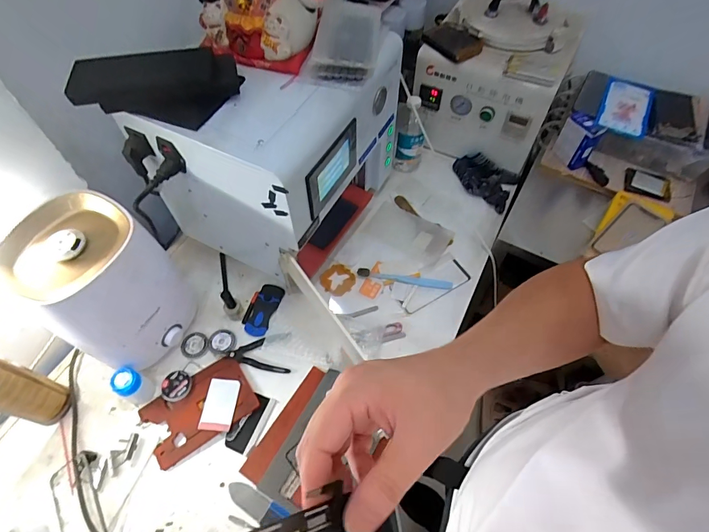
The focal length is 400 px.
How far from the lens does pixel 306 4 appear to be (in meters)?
0.58

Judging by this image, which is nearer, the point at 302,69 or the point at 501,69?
the point at 302,69

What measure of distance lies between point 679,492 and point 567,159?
730mm

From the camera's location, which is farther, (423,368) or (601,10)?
(601,10)

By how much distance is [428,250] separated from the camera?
800 millimetres

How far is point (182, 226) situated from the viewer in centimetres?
78.2

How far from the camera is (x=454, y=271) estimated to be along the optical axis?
0.79 m

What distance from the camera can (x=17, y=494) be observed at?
581 millimetres

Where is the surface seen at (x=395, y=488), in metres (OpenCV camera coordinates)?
(0.022, 0.118, 0.211)

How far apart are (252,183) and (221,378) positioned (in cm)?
34.6

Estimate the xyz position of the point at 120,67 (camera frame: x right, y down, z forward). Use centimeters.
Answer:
(-28.7, -24.4, 49.0)

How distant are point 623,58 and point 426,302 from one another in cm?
67.4

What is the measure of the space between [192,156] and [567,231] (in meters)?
0.69

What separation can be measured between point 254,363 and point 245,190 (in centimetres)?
30.7

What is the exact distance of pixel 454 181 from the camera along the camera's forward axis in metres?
0.91

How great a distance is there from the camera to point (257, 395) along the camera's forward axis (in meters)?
0.67

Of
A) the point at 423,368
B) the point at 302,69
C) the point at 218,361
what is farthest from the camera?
the point at 218,361

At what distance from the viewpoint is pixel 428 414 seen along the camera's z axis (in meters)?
0.22

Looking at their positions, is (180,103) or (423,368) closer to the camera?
(423,368)

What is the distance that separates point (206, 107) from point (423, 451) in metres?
0.50

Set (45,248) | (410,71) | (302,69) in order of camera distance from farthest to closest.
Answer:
(410,71)
(302,69)
(45,248)

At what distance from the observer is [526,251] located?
29.64 inches

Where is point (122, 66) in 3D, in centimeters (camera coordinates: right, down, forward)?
(-28.5, -24.5, 49.0)
